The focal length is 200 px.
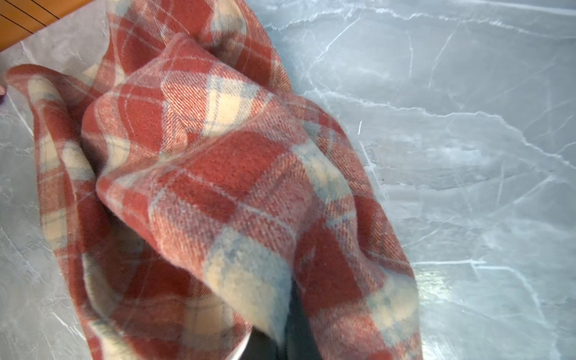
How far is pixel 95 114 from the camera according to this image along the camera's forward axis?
0.195 m

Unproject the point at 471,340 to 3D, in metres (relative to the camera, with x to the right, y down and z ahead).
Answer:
(0.132, 0.108, 0.140)

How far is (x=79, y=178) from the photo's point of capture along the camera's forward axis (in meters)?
0.189

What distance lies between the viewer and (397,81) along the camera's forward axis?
179mm

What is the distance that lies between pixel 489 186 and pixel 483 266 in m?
0.054

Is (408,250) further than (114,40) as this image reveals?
No

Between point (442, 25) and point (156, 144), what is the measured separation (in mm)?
265

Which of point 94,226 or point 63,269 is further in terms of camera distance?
point 63,269

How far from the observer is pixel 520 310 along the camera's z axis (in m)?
0.136

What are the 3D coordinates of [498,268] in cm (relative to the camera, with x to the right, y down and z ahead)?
(15.3, 6.2, 14.2)

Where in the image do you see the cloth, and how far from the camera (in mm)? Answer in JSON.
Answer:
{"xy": [217, 186], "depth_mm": 95}

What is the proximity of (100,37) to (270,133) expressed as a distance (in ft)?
1.191

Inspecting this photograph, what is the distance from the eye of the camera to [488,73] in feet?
0.529

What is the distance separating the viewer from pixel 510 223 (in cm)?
14.4

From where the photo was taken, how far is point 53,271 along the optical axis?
25.6 cm

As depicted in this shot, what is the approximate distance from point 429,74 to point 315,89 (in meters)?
0.097

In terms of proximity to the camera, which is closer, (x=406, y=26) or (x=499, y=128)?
(x=499, y=128)

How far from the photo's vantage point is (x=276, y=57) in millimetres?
188
